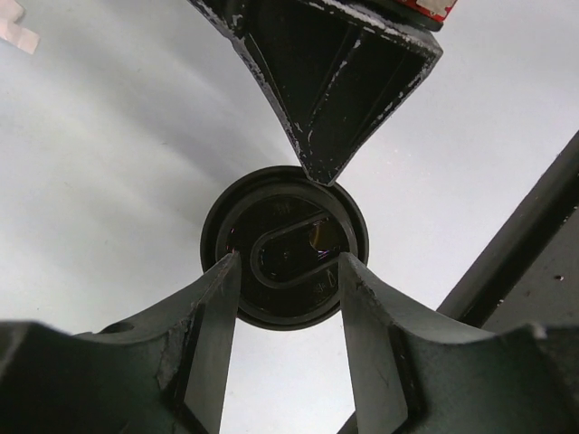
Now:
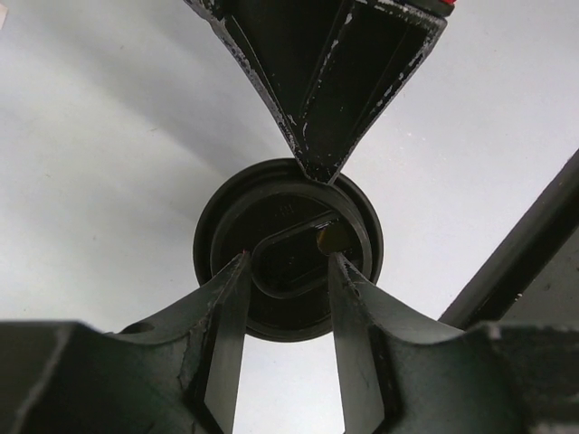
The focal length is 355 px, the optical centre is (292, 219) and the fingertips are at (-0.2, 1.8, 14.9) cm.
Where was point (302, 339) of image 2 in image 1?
[296, 326]
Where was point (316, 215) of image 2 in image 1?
[309, 214]
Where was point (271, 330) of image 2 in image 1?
[268, 316]
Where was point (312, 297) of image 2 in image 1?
[305, 287]
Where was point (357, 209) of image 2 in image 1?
[345, 210]
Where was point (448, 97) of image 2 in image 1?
[431, 118]
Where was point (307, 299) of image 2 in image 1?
[300, 290]
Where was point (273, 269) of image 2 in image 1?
[270, 262]
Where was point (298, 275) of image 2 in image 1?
[293, 264]
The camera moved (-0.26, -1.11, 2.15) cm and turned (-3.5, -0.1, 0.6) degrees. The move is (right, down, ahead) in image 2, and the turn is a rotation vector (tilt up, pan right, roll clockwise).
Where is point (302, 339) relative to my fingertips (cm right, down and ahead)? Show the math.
In image 1: (296, 326)
Lens distortion: small
With the camera's turn undone = (296, 326) rotated by (3.5, 0.1, -0.6) degrees = (298, 303)
Parallax in y = 303 - 339 = -36 px
Pixels from centre = 303 - 219 = 84 px
Depth = (focal length * move down - pixels from centre * move ahead) / parallax = (355 * (-1.11) - 84 * 2.15) / (-36) = (-394.05 - 180.6) / (-36) = -574.65 / (-36) = 16.0 cm
Right of the camera = (x - centre x) * depth / focal length = (302 - 292) * 16.0 / 355 = 0.5 cm
Down from the camera = (y - centre y) * depth / focal length = (339 - 219) * 16.0 / 355 = 5.4 cm
From the fingertips = (right, down, depth) - fingertips = (0.5, 5.4, 16.0) - (-0.2, 1.8, 14.9) = (0.7, 3.6, 1.1) cm
Between the fingers? no
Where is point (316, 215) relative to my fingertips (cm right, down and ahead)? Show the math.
In image 1: (309, 214)
Lens distortion: small
With the camera's turn undone = (309, 214) rotated by (3.5, 0.1, -0.6) degrees = (310, 192)
Parallax in y = 192 - 215 = -23 px
Pixels from centre = 192 - 219 = -27 px
Depth = (focal length * move down - pixels from centre * move ahead) / parallax = (355 * (-1.11) - (-27) * 2.15) / (-23) = (-394.05 - (-58.05)) / (-23) = -336 / (-23) = 14.6 cm
Right of the camera = (x - centre x) * depth / focal length = (316 - 292) * 14.6 / 355 = 1.0 cm
Down from the camera = (y - centre y) * depth / focal length = (215 - 219) * 14.6 / 355 = -0.2 cm
From the fingertips = (right, down, depth) - fingertips = (1.0, -0.2, 14.6) - (-0.2, 1.8, 14.9) = (1.2, -2.0, -0.3) cm
Between the fingers? maybe
